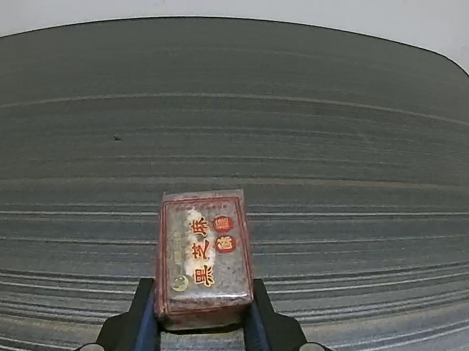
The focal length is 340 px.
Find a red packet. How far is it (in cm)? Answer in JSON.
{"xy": [203, 265], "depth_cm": 11.1}
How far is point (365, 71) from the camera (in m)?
0.261
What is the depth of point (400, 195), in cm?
17.1
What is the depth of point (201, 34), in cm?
28.6
